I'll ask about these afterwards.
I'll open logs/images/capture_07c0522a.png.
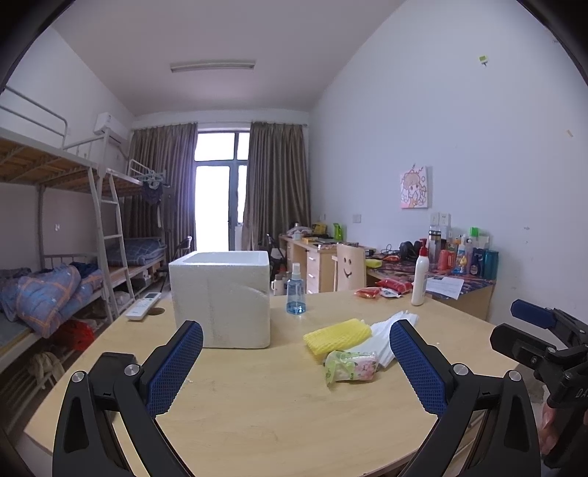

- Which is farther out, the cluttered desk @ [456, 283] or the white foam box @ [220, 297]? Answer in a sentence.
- That would be the cluttered desk.
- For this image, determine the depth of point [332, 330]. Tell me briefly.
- Somewhere near 39.9 cm.
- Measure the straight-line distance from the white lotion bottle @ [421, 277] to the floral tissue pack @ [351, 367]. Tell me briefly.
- Close to 41.5 cm.
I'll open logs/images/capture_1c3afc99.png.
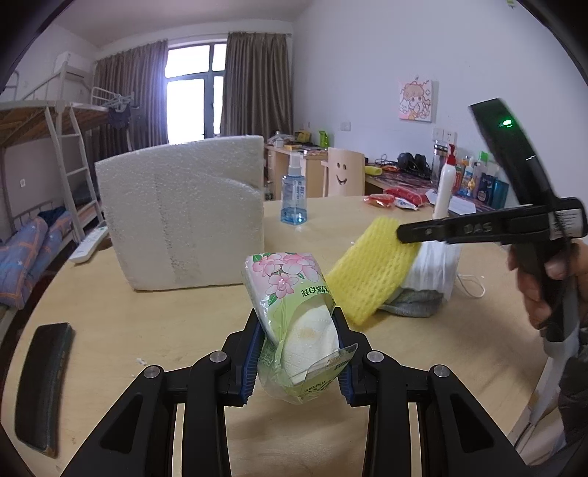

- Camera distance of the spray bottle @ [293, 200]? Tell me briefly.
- Maybe 39.6 cm.
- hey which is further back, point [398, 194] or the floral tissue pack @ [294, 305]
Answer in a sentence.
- That's point [398, 194].
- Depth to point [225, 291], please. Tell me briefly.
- About 24.4 cm from the camera.
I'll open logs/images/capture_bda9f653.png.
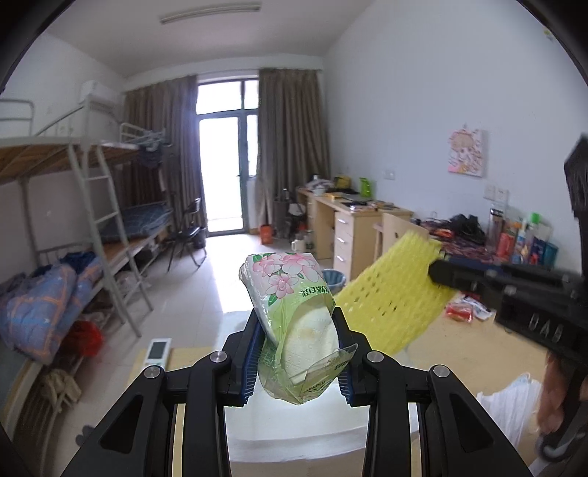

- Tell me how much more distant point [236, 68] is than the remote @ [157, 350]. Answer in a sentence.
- That's about 220.5 cm.
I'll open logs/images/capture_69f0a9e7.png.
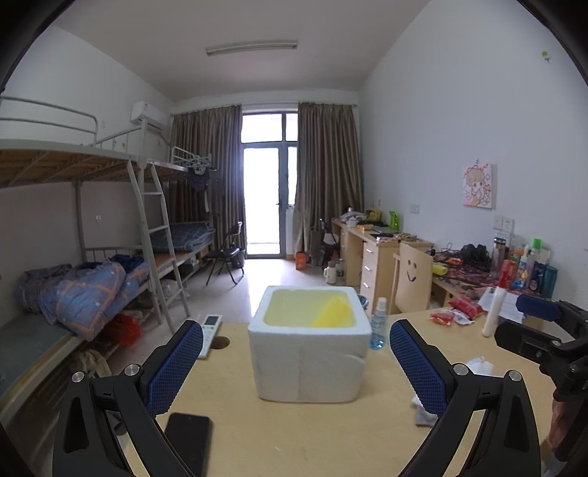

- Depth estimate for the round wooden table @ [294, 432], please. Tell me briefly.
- 27.5 cm or so.
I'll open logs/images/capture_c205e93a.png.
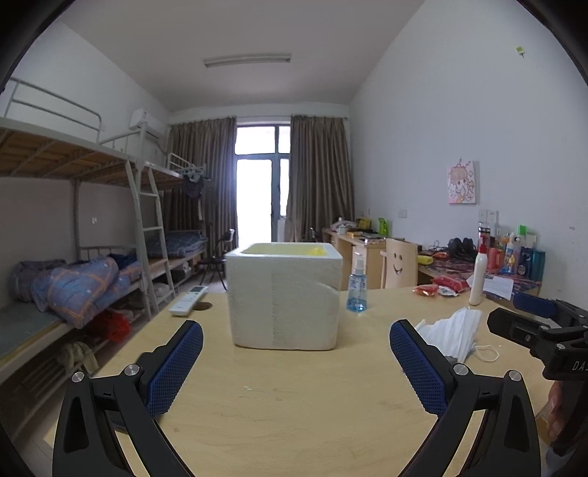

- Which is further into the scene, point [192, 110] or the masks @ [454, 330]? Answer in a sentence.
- Point [192, 110] sits farther back.
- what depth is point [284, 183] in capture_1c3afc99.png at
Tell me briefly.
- Maybe 38.4 cm.
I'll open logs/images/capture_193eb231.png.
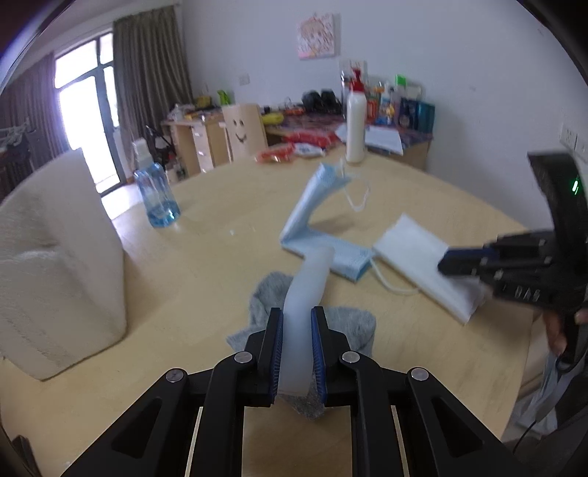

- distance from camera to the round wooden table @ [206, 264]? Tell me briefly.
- Maybe 22.2 cm.
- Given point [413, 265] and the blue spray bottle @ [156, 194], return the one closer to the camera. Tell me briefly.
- Closer: point [413, 265]
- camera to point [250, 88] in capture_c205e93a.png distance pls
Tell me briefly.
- Around 290.0 cm.
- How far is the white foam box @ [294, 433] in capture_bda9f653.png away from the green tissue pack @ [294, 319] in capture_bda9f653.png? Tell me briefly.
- roughly 23.4 cm
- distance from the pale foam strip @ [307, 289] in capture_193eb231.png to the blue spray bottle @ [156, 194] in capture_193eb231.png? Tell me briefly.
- approx 25.4 cm
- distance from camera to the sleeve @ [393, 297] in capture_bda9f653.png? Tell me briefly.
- About 14.4 cm from the camera.
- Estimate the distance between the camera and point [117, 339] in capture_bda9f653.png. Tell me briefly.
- Roughly 123.7 cm.
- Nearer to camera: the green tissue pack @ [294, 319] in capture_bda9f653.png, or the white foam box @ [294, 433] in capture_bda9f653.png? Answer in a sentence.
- The green tissue pack is the nearer one.
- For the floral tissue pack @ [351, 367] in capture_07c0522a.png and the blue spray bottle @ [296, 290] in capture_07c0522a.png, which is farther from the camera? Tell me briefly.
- The blue spray bottle, by depth.
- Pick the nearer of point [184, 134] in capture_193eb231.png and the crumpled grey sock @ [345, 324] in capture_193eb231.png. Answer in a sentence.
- Pretty sure it's the crumpled grey sock @ [345, 324] in capture_193eb231.png.
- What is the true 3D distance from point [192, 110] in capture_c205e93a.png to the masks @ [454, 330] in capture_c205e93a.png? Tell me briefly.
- About 467.3 cm, straight-line.
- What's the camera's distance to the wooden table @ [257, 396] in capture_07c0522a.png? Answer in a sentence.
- It's 26.3 cm away.
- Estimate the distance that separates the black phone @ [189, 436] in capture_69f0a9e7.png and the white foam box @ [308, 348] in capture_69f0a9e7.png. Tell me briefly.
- Just about 24.3 cm.
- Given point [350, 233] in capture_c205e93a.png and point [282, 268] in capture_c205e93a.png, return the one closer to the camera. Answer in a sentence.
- Pretty sure it's point [282, 268] in capture_c205e93a.png.
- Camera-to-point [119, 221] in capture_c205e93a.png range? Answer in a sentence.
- It's 234.3 cm away.
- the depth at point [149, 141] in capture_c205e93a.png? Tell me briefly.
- Maybe 280.1 cm.
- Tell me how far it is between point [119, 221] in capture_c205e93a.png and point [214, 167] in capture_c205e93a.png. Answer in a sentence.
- I get 182.0 cm.
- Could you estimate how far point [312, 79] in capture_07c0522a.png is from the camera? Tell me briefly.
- Around 259.6 cm.
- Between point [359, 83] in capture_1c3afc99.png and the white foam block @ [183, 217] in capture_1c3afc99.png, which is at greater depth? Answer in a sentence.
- Point [359, 83] in capture_1c3afc99.png is more distant.
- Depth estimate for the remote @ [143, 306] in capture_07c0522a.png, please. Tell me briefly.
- Estimated at 48.1 cm.
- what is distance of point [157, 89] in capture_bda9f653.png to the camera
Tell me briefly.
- 232.5 cm from the camera.
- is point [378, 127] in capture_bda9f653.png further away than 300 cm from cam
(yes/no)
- no
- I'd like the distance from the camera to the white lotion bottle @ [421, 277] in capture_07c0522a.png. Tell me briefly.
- 58.0 cm or so.
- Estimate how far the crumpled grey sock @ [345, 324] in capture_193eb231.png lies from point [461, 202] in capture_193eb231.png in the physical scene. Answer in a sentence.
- The distance is about 33.2 cm.
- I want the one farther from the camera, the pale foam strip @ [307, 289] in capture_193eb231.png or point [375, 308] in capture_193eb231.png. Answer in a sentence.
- I'd go with point [375, 308] in capture_193eb231.png.
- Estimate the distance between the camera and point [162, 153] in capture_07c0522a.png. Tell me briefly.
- Somewhere near 312.8 cm.
